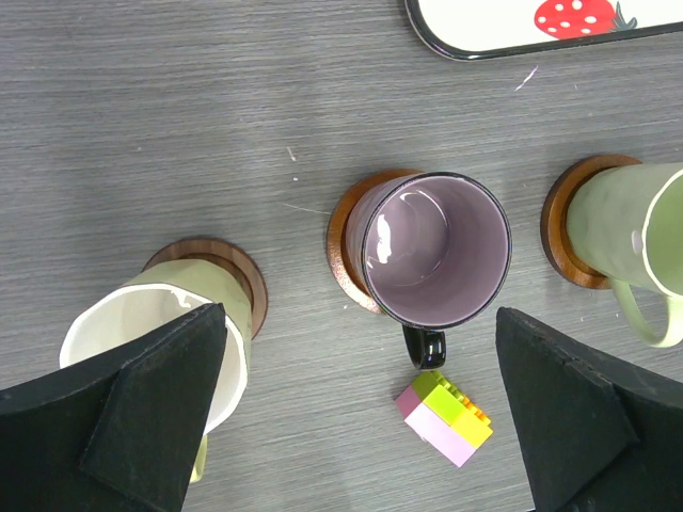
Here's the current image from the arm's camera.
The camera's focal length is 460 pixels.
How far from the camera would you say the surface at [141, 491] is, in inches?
It's about 3.8 in away.
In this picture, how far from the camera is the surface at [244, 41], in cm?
31.3 cm from the camera.
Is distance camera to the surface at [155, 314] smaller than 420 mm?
yes
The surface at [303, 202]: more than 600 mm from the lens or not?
no
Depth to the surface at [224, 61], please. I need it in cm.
Around 31.4 cm.
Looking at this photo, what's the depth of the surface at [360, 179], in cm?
About 33.8 cm.
